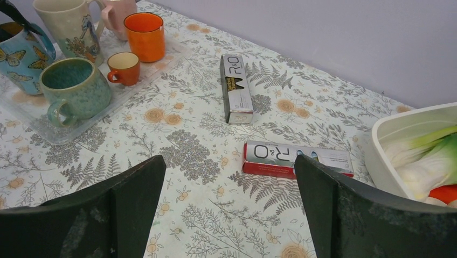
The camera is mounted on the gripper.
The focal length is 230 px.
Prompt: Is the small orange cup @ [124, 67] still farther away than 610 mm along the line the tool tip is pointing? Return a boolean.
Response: False

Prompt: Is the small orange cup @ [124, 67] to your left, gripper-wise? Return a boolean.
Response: True

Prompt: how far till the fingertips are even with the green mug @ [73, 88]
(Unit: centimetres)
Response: Around 23 cm.

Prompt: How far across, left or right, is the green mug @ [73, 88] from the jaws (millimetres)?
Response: Left by 269 mm.

